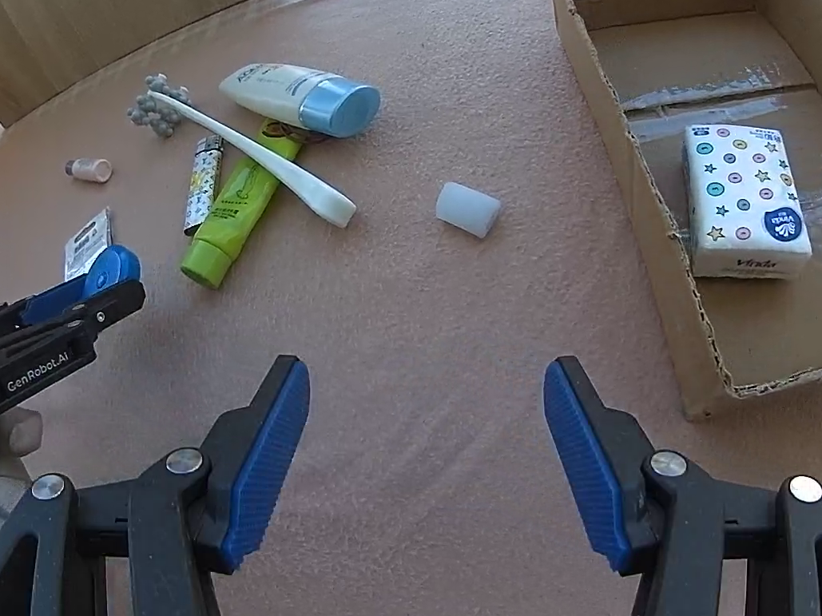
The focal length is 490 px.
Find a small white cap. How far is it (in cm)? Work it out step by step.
Pixel: (459, 204)
Endpoints: (438, 195), (493, 221)
Span in pixels = sqrt((493 - 438)^2 + (221 - 195)^2) = 61 px
Real span: about 3.1 cm
Distance = focal length * real span / span in pixels = 490 * 3.1 / 61 = 24.9 cm
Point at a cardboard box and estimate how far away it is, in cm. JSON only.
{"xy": [681, 31], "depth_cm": 27.2}
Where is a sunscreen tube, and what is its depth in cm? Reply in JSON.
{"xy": [251, 186], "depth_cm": 29.2}
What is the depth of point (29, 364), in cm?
15.0
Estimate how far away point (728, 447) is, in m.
0.166
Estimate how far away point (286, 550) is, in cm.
19.4
